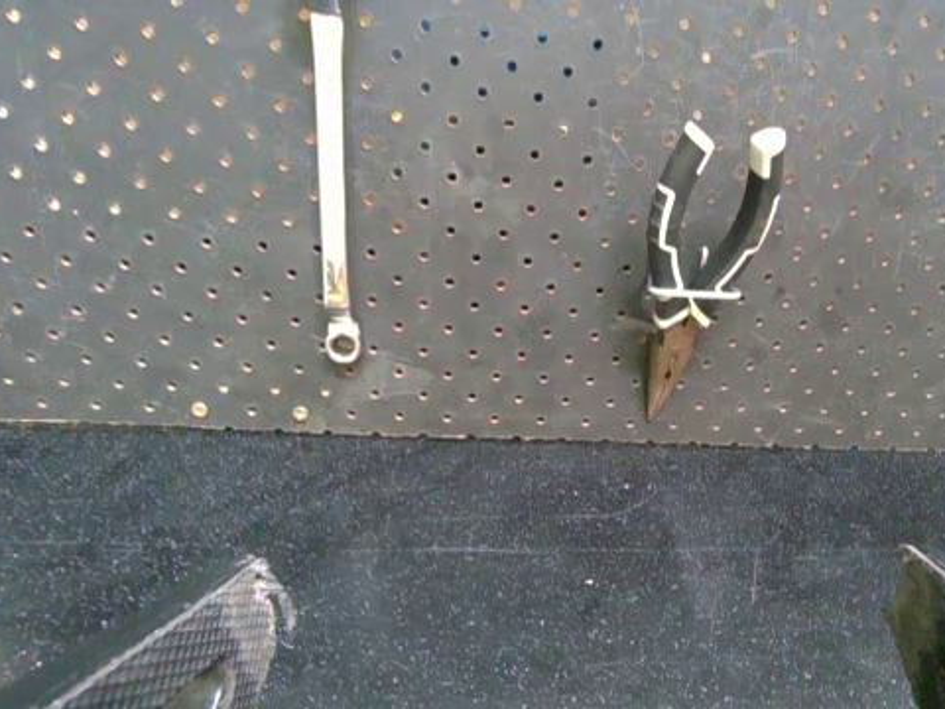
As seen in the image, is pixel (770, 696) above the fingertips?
No.
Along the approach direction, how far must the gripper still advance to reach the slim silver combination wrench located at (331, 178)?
To be level with the slim silver combination wrench located at (331, 178), the gripper must still advance 0.236 m.
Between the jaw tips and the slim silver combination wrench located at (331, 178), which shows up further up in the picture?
In the picture, the slim silver combination wrench located at (331, 178) appears further up.
